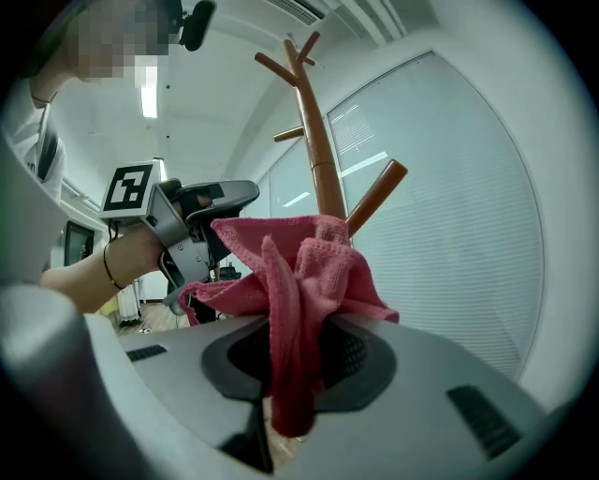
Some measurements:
relative depth the spot at pixel <185, 175> wrt the spot at pixel <397, 269> - 2.009 meters
the spot at pixel <371, 178> observed depth - 0.757 meters
additional distance the spot at pixel <251, 149> beyond the spot at pixel <310, 181> - 1.063 meters
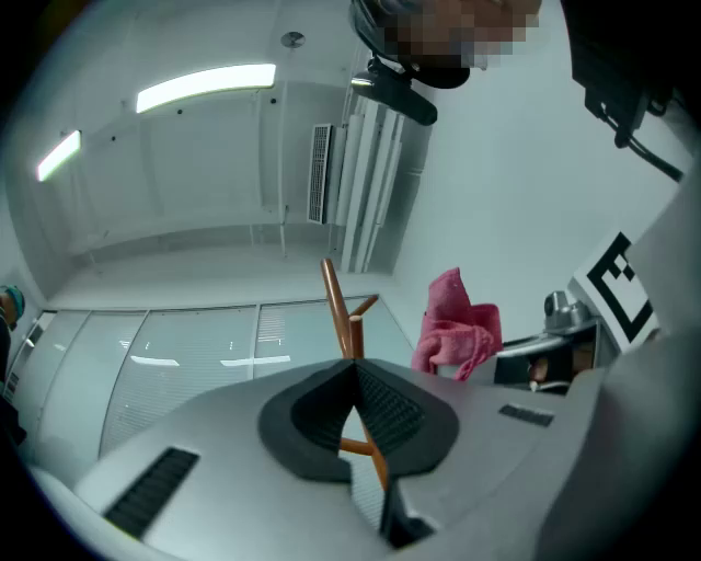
the spot at pixel <451, 141> observed depth - 0.928 meters
additional distance the spot at pixel <408, 325> beyond the spot at pixel <226, 362> - 0.487 meters
